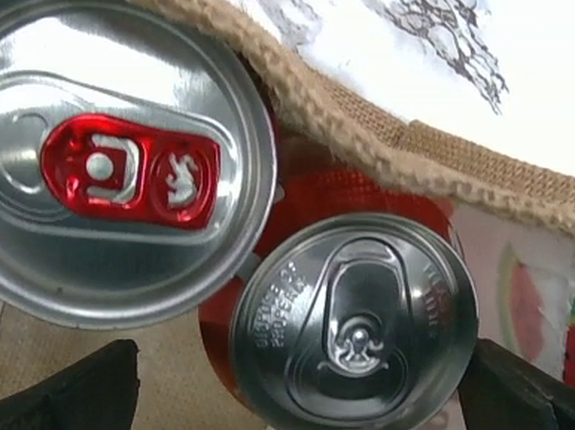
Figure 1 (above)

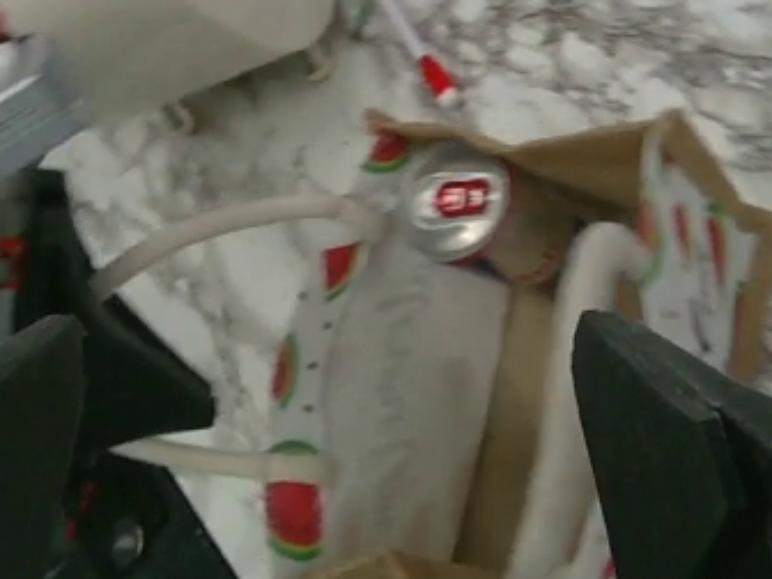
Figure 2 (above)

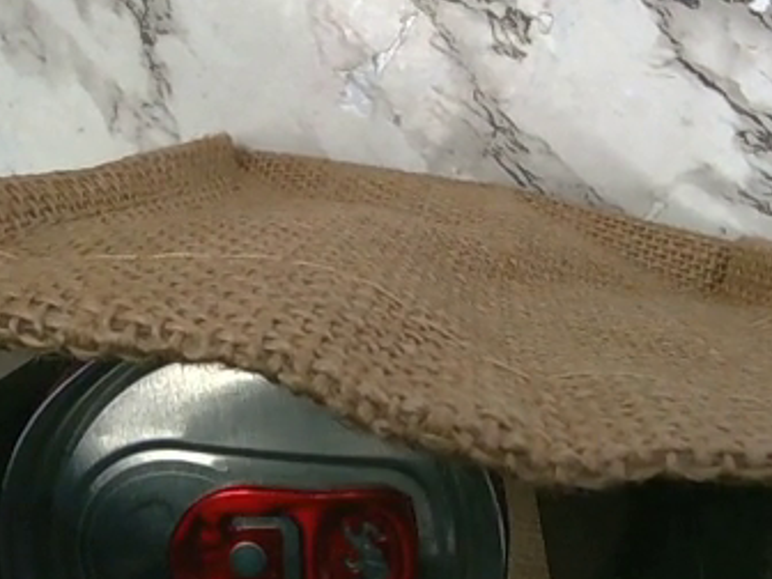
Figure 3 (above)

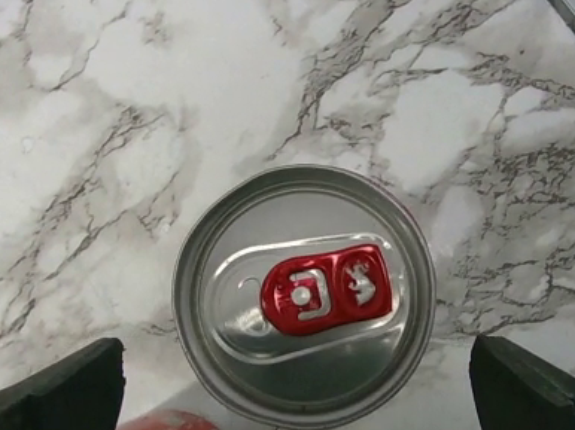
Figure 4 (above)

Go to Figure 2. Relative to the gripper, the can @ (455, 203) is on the right.
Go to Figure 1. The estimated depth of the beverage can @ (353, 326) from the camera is 12.0 centimetres.
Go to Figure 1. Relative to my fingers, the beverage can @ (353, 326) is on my right.
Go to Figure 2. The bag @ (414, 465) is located 29.1 centimetres from the end effector's fingertips.
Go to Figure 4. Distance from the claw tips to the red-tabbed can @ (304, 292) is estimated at 4.1 centimetres.
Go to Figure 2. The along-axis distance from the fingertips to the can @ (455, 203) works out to 15.4 centimetres.
